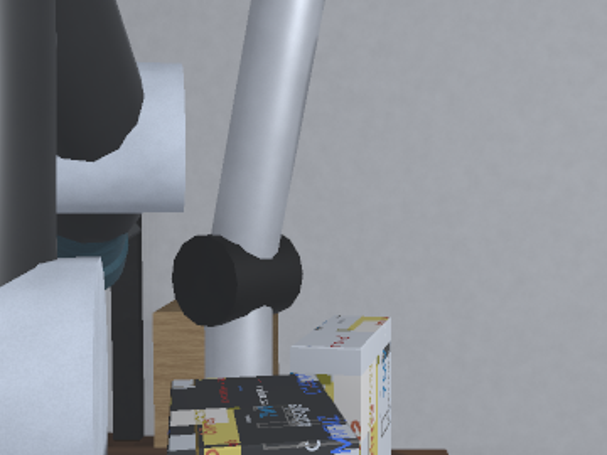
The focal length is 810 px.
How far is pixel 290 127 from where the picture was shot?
24.02 inches

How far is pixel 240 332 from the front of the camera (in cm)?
63.0

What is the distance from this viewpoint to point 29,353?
0.27 m

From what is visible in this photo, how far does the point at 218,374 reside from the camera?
0.64 m

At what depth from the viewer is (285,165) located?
2.027ft

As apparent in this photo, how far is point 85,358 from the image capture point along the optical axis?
0.876 ft

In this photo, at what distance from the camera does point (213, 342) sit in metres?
0.64

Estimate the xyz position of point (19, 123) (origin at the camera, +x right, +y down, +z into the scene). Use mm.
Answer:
(-98, -36, 291)

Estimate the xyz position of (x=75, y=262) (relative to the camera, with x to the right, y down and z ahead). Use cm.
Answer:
(-8.2, 1.3, 30.1)

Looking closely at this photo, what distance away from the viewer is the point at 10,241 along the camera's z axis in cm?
28.5

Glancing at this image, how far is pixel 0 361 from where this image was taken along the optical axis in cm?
26.3
